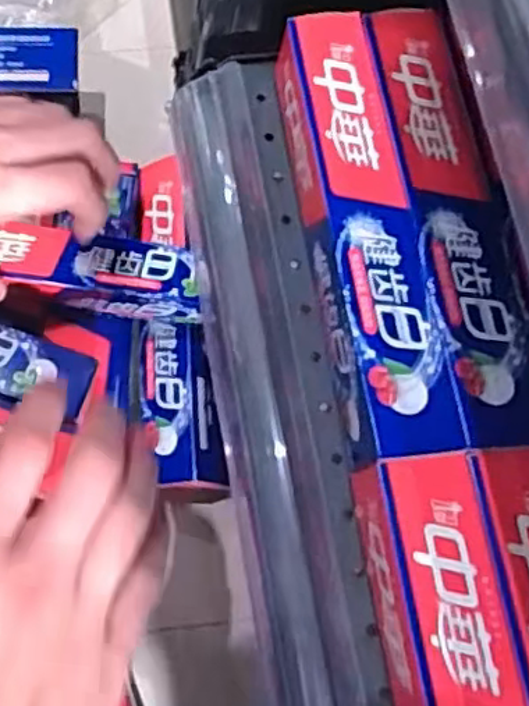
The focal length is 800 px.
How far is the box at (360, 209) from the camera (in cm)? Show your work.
Opposite edges: (315, 14), (410, 455)
Physical size ≈ 21.8 cm
Size in pixels = √((410 − 315)² + (455 − 14)²) = 451 px
Depth = focal length × physical size / size in pixels = 800 × 21.8 / 451 = 38.7 cm
